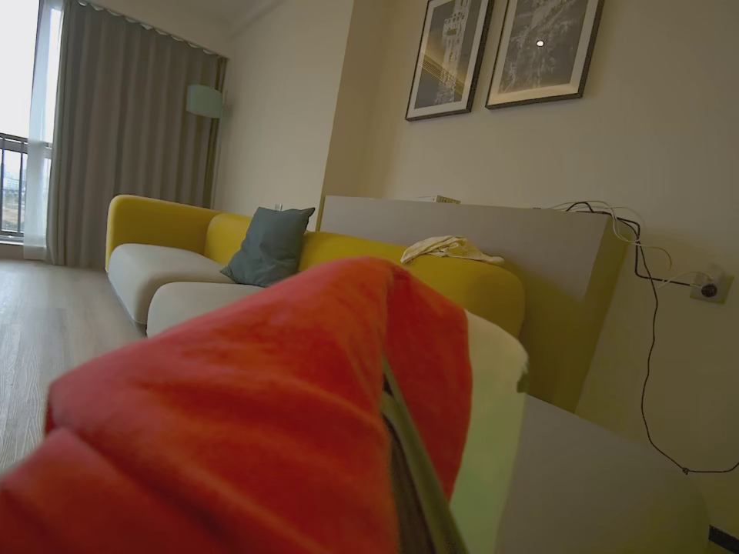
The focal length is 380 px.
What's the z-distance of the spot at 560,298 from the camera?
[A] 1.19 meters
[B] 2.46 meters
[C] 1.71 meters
[A]

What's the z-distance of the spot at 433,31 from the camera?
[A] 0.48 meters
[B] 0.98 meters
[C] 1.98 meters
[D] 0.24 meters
[C]

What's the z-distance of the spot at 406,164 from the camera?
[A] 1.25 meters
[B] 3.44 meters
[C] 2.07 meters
[C]

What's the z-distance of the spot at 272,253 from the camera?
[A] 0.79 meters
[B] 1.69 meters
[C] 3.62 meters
[B]

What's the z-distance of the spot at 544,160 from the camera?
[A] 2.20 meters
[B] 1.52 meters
[B]

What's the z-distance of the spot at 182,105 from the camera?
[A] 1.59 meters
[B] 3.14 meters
[B]

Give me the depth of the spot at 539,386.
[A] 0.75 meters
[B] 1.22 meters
[B]

